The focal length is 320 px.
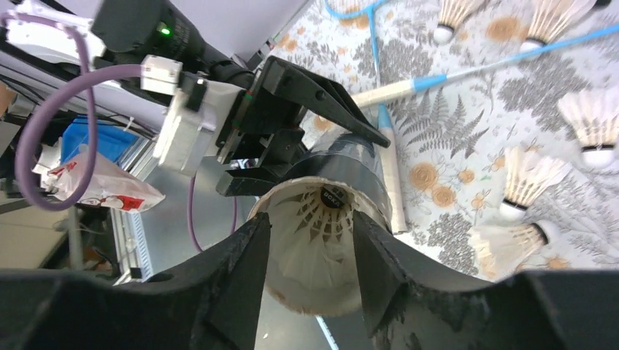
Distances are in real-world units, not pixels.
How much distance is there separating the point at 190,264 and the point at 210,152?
0.561 feet

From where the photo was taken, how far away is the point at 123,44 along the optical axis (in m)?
0.223

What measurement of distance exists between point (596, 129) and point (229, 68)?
37.7 cm

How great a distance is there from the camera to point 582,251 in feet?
1.091

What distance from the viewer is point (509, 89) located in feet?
1.368

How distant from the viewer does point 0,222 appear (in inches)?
89.40

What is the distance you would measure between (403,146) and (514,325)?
461 mm

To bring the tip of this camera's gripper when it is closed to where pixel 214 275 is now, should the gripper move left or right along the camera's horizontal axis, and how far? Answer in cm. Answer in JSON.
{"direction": "left", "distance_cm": 2.3}

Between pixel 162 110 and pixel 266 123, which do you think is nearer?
pixel 266 123

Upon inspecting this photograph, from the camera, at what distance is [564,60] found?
1.281 ft

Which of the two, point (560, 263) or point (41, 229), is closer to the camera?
point (560, 263)

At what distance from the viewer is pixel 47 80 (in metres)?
0.614

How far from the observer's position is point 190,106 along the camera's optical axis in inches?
7.37

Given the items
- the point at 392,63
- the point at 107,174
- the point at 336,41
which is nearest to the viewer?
the point at 392,63

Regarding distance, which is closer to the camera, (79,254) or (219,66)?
(219,66)

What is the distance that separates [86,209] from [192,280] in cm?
310.9

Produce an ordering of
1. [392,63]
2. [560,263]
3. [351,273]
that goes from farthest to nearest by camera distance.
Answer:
[392,63]
[560,263]
[351,273]

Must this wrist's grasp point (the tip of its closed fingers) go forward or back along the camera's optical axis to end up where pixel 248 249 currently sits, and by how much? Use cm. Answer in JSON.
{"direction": "back", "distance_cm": 4.6}

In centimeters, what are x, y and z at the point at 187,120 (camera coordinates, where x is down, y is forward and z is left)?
(-3.4, 18.5, 7.3)

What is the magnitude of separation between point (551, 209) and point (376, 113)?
27.1 centimetres

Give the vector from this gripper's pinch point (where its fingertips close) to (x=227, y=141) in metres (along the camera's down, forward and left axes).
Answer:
(-0.048, 0.100, 0.066)

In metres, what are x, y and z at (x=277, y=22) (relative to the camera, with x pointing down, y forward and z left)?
(-0.379, 0.764, 0.086)

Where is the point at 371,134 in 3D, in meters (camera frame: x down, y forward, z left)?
(-0.038, 0.270, -0.050)

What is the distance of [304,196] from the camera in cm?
17.8

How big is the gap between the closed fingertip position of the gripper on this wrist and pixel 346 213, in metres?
0.041

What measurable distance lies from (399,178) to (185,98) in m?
0.350

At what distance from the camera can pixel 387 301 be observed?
8.3cm
